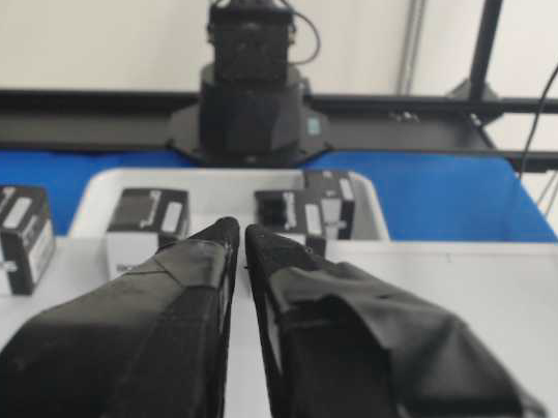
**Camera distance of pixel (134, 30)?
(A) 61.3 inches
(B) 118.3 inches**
(A) 61.3 inches

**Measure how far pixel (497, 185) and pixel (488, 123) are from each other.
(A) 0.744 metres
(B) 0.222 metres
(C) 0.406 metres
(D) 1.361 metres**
(B) 0.222 metres

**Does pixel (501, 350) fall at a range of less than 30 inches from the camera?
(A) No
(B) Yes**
(B) Yes

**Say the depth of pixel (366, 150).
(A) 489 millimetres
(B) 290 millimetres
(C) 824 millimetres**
(C) 824 millimetres

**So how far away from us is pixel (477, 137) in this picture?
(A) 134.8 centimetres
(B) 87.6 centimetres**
(B) 87.6 centimetres

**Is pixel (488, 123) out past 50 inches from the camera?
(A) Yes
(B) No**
(B) No

